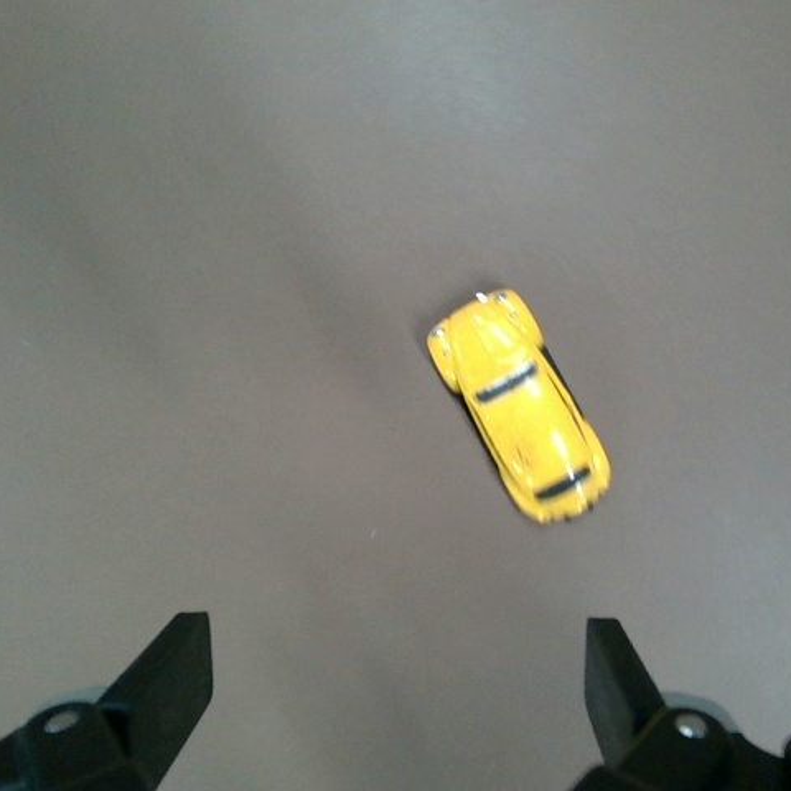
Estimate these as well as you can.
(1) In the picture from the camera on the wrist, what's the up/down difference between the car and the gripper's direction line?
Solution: Just 1.7 inches up.
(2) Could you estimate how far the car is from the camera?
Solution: I'd say 10.4 inches.
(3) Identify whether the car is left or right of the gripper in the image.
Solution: Looks like right.
